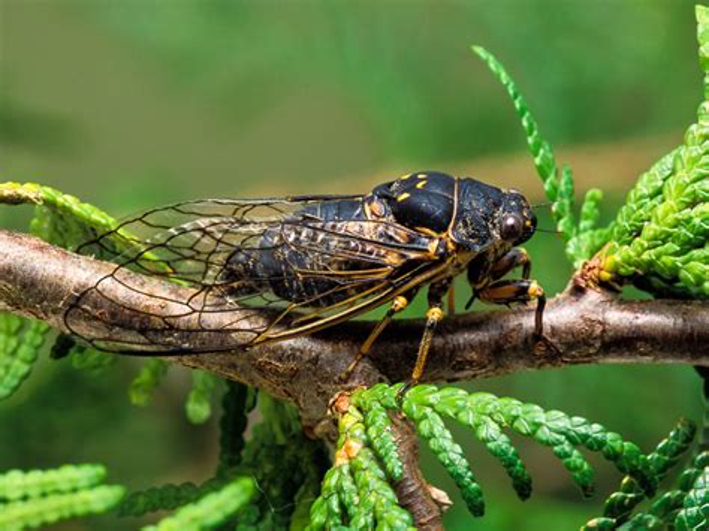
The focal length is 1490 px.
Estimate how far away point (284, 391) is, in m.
0.10
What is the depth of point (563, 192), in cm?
11.2
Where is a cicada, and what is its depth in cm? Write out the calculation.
Position in the image: (308, 265)
Edges: (80, 296), (533, 229)
Apparent span = √((533 - 80)² + (296 - 229)²) = 458 px
Real span ≈ 3.4 cm
Depth = focal length · real span / apparent span = 1490 · 3.4 / 458 = 11.1 cm
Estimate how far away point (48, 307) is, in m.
0.10
